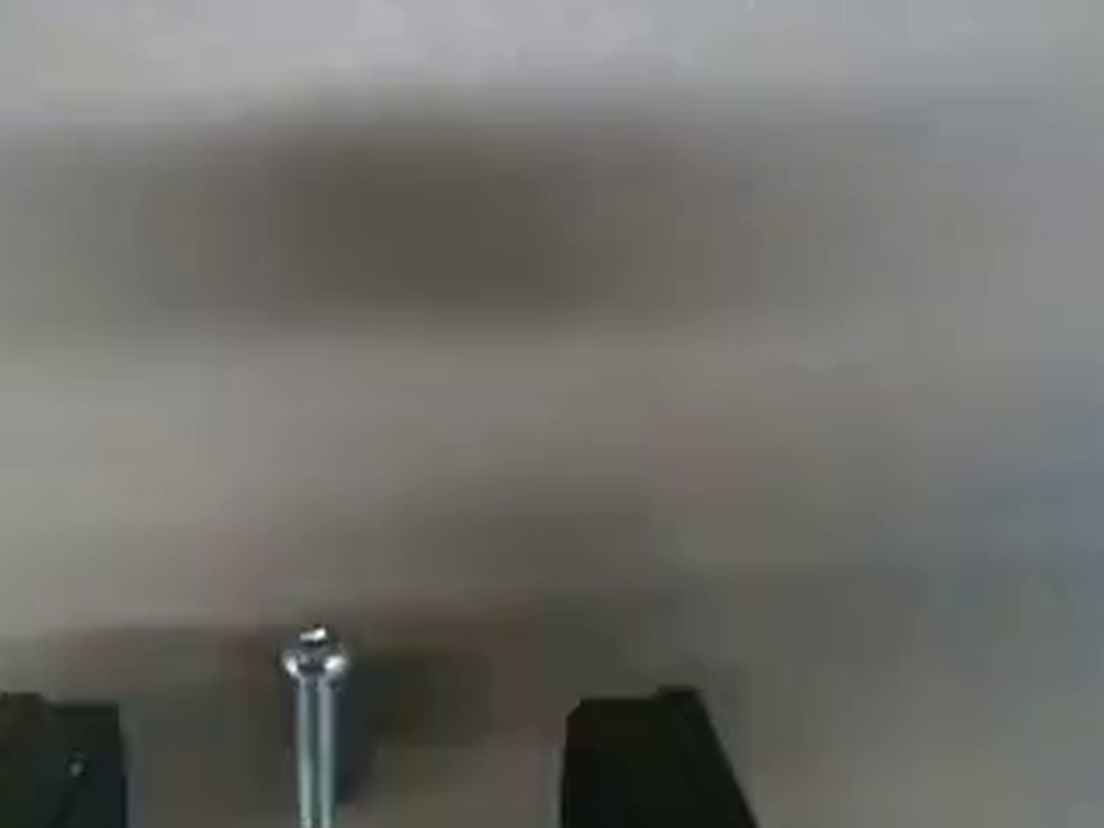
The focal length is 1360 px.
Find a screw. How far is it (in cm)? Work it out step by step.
Position in the image: (312, 658)
Edge pixels: (312, 627), (333, 818)
Size in pixels = sqrt((333 - 312)^2 + (818 - 627)^2) = 192 px
Real size: about 2.6 cm
Distance from the camera = focal length * real size / size in pixels = 1360 * 2.6 / 192 = 18.4 cm
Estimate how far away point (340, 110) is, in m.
0.169
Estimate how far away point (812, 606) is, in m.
0.176
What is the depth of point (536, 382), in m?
0.173
